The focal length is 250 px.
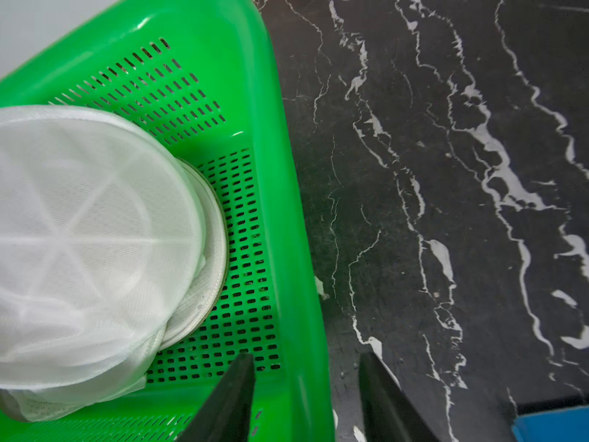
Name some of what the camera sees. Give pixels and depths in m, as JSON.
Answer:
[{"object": "bag", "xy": [71, 248], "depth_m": 0.162}]

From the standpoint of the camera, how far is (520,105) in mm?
162

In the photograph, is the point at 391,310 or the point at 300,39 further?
the point at 300,39

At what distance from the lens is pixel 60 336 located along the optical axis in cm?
16.9

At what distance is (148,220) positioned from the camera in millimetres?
169

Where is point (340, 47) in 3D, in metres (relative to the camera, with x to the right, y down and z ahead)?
(0.040, -0.139, 0.212)

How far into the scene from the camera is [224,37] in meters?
0.15

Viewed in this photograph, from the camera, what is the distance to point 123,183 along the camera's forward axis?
164 mm

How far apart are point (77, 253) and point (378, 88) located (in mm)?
239

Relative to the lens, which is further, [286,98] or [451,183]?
[286,98]

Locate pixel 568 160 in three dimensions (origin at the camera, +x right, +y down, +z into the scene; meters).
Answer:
(0.172, -0.036, 0.147)

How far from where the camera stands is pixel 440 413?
145mm

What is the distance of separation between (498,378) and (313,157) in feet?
0.60

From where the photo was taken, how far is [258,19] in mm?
121

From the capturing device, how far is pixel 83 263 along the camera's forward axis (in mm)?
165

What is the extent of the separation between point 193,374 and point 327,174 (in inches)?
7.36

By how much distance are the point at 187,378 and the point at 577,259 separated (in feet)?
0.92

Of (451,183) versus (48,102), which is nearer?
(451,183)
